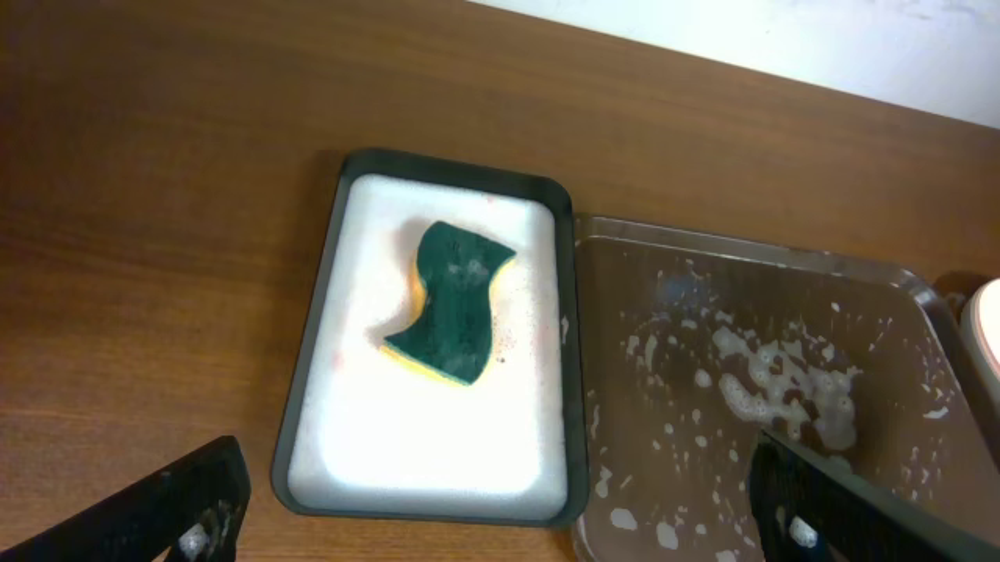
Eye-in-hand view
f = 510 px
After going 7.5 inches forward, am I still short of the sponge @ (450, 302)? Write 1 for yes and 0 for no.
1
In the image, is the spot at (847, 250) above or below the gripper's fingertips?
The spot at (847, 250) appears above the gripper's fingertips in the image.
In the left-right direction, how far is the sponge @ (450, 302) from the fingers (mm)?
I'd say 36 millimeters to the left.
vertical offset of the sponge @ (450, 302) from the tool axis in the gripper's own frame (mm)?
It's 98 millimeters down.
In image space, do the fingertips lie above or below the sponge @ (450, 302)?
The fingertips appear below the sponge @ (450, 302) in the image.
